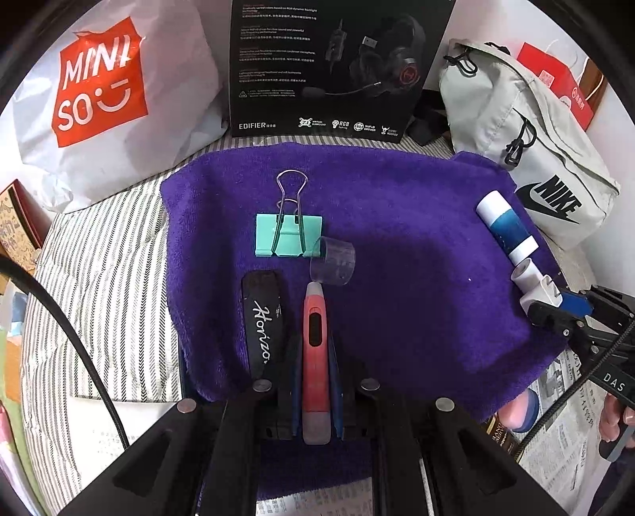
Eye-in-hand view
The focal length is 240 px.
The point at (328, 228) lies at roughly 0.174 metres from the camera.
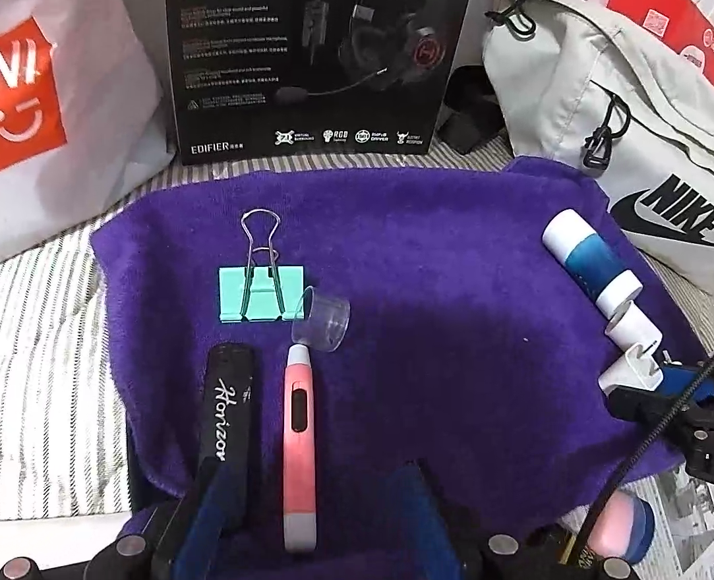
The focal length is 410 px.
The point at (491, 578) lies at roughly 0.063 metres from the camera.
